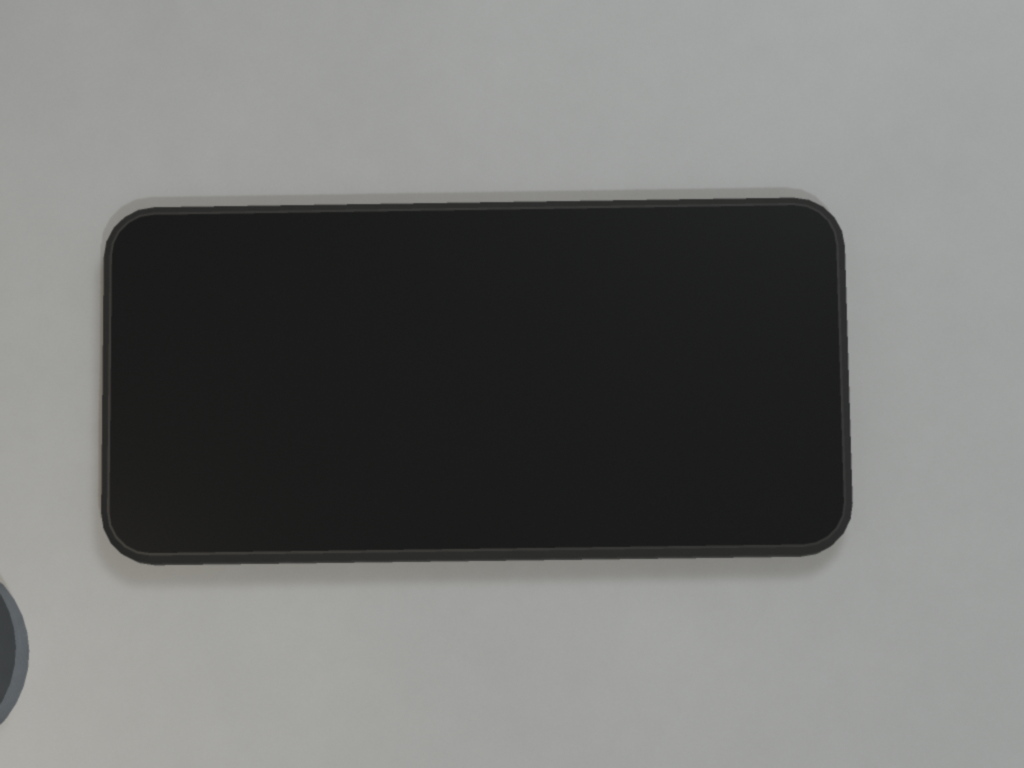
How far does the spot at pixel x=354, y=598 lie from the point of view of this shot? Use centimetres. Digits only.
57.9
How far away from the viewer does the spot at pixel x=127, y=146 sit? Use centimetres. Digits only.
59.4
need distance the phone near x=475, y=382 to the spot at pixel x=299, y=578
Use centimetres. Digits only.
5.5
